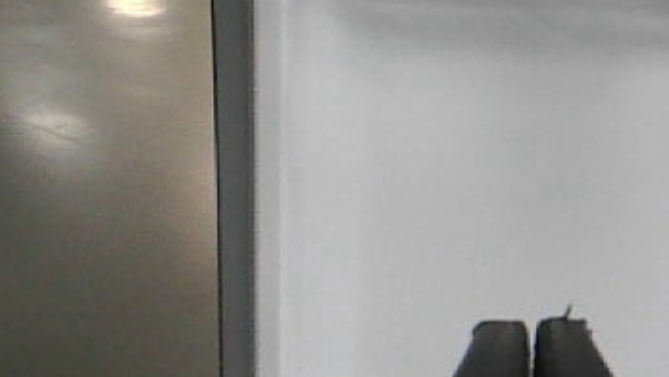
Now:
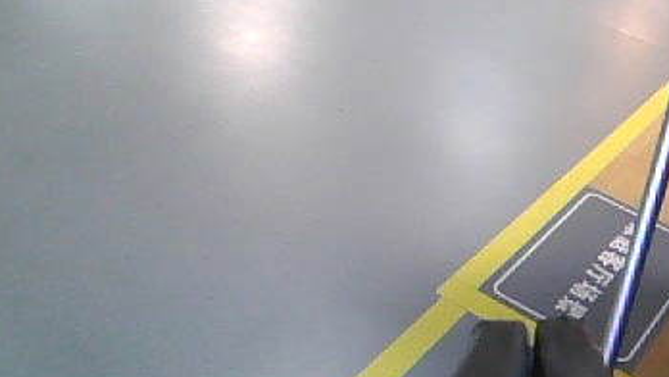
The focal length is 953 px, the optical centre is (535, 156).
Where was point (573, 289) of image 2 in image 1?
out of view
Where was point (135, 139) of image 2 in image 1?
[140, 318]
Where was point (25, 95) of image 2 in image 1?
[29, 286]
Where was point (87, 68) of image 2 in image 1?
[89, 252]
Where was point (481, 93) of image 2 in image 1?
hidden
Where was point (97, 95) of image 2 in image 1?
[100, 278]
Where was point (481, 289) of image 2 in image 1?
out of view
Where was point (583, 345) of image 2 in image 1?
on the gripper
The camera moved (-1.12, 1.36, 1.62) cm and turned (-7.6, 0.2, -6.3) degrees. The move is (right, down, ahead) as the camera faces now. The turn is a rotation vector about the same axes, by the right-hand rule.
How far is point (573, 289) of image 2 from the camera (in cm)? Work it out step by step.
Same point in image 1: out of view, so can't triangulate
Depth by eye ≈ 174.6 cm
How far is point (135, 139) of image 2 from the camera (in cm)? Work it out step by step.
Same point in image 1: (140, 318)
Lens distortion: small
Corrected for the turn = (140, 318) rotated by (7.6, -0.2, 6.3) degrees = (132, 147)
Shift in y = 147 - 139 = 8 px, too small to triangulate
Depth by eye ≈ 187.6 cm
